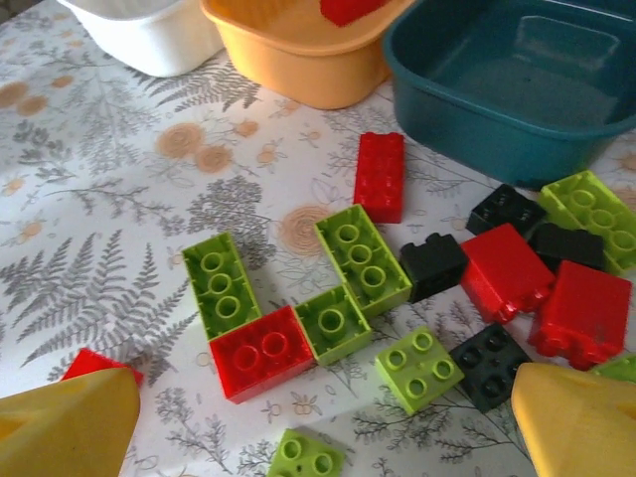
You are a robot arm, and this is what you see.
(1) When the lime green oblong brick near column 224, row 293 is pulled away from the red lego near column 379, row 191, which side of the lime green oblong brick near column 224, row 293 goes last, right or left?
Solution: right
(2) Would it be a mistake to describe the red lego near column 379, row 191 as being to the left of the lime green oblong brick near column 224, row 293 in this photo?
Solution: yes
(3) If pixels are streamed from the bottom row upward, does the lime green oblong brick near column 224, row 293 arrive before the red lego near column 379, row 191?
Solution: yes
